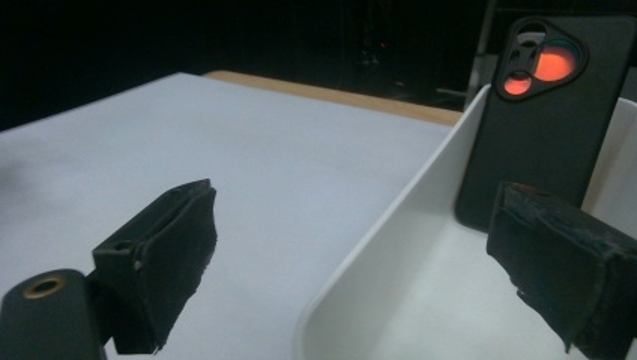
How far from the camera would you say the case at pixel (547, 119) is?
Answer:
23.1 cm
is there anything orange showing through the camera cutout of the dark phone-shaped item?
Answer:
Yes, orange shows through the cutout near its top.
If you stretched a string from the spot at pixel (132, 77) straight to the case at pixel (547, 119), how long would it be?
Answer:
135.4 cm
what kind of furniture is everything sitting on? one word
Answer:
Table
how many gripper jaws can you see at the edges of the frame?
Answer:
Two gripper jaws are visible, one on each side.
